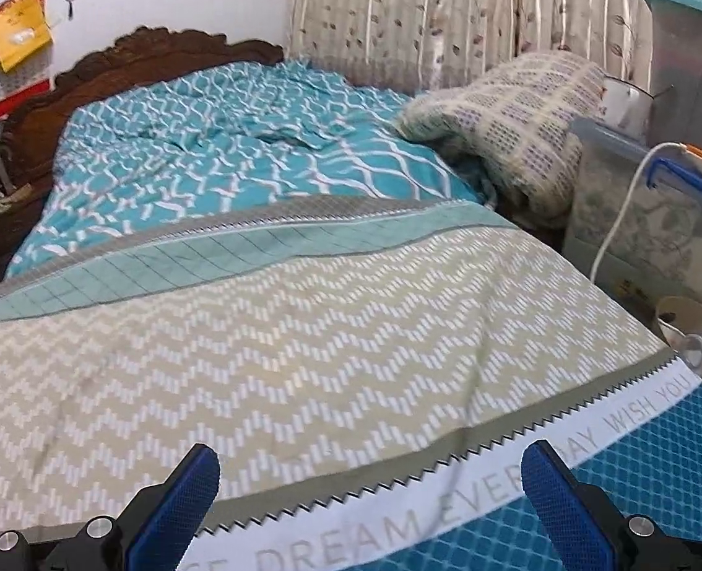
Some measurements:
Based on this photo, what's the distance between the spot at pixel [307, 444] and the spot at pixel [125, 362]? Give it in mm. 193 millimeters
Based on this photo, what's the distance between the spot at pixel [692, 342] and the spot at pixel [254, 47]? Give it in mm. 2440 millimeters
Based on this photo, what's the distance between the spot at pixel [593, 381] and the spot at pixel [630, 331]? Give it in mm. 121 millimeters
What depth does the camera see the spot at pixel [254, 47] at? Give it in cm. 194.0 centimeters
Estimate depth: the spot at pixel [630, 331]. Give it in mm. 338 millimeters
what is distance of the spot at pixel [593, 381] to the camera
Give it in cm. 27.7 centimeters
